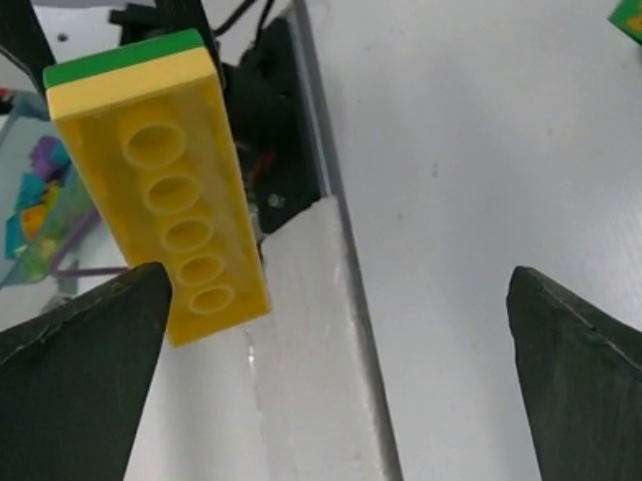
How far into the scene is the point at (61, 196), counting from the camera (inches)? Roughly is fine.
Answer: 31
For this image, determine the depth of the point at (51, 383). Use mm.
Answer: 98
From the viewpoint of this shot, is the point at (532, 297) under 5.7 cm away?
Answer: nope
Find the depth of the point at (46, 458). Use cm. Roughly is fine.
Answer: 10
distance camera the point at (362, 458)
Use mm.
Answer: 413
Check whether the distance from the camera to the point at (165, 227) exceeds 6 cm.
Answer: yep
